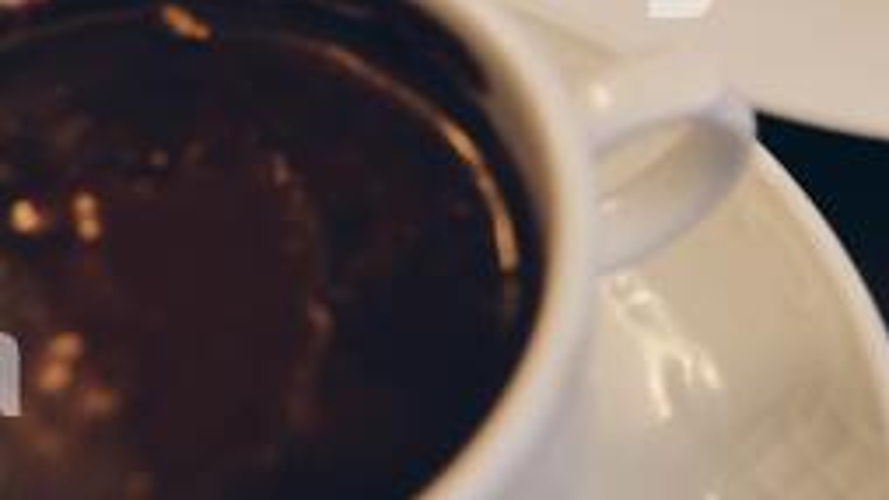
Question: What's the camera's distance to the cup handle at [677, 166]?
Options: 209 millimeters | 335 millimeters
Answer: 335 millimeters

